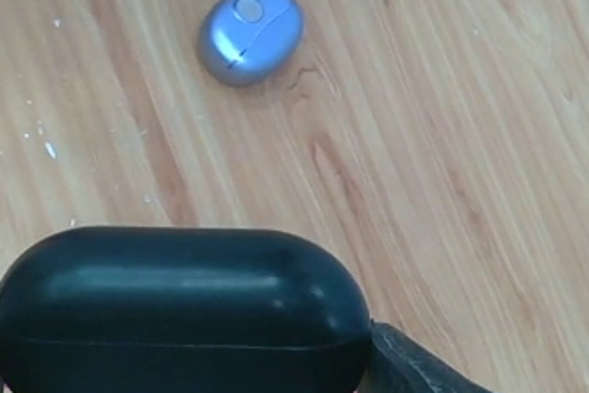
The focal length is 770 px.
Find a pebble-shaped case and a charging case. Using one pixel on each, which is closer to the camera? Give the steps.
Pebble-shaped case: at (252, 31), depth ≈ 40.5 cm
Charging case: at (175, 334), depth ≈ 12.5 cm
Depths: 12.5 < 40.5
Closer to the camera: charging case
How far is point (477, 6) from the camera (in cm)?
49.8
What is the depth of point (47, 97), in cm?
38.8
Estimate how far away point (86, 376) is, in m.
0.128
